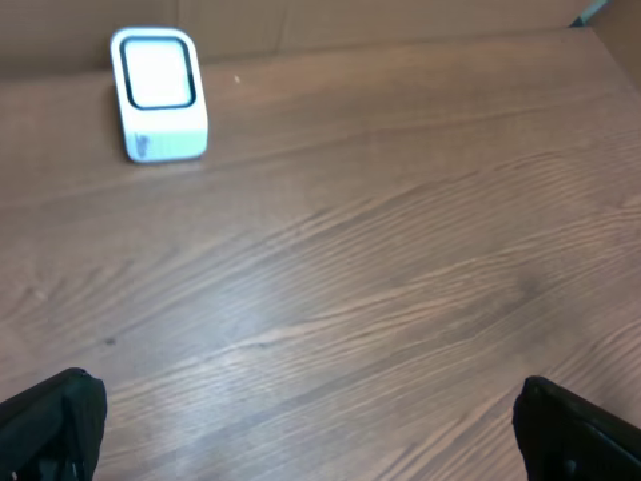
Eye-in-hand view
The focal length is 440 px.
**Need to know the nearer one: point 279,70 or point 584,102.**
Between point 279,70 and point 584,102, the one more in the foreground is point 279,70.

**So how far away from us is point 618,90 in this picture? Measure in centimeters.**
From the lens, point 618,90 is about 88.2 centimetres away.

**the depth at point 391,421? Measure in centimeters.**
Point 391,421 lies at roughly 46.9 centimetres from the camera.

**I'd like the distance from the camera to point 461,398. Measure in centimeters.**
From the viewpoint of this photo, point 461,398 is 50.6 centimetres away.

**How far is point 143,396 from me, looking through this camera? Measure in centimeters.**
From the viewpoint of this photo, point 143,396 is 40.3 centimetres away.

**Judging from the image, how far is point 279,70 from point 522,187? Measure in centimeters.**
The distance of point 279,70 from point 522,187 is about 41.0 centimetres.

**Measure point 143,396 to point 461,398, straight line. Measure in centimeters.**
Measured in 3D, the distance from point 143,396 to point 461,398 is 34.8 centimetres.

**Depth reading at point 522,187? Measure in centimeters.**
Point 522,187 has a depth from the camera of 68.0 centimetres.

